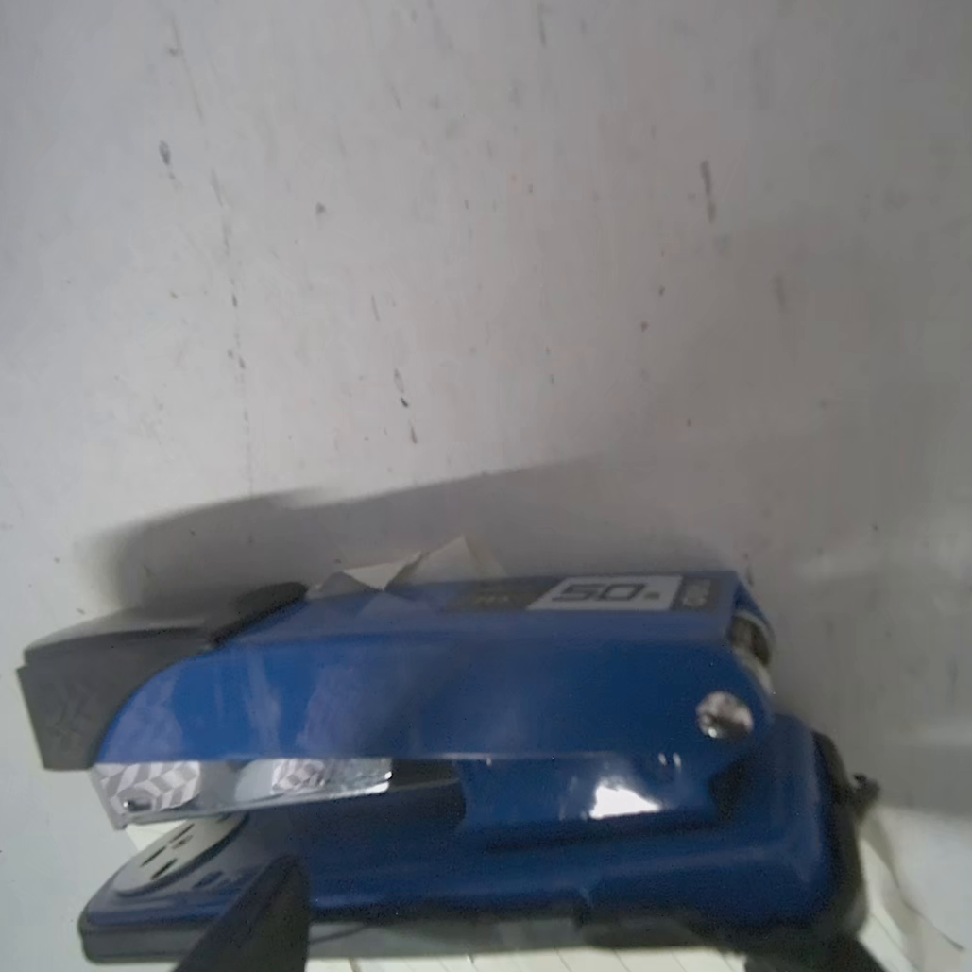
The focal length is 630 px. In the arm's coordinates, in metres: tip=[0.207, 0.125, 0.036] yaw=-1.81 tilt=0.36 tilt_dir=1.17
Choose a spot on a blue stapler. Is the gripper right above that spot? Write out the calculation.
Blue stapler: at (524, 764)
Where the gripper would land: (512, 880)
Error right in the picture ~ 0.001 m
Error up in the picture ~ 0.024 m
Picture right, in the arm's axes = (cos(yaw), sin(yaw)) = (cos(-1.81), sin(-1.81)) = (-0.237, -0.972)
Picture up, in the arm's axes = (-sin(yaw), cos(yaw)) = (0.972, -0.237)
Move = error right * picture right + error up * picture up = 0.001 * (-0.237, -0.972) + 0.024 * (0.972, -0.237) = (0.023, -0.007) m
Target = tip + move = (0.207, 0.125) + (0.023, -0.007) = (0.230, 0.118) m
Length of the move = sqrt(0.023**2 + (-0.007)**2) = 0.024 m
Lined up (within 0.02 m)? 0.024 >= 0.02, so no
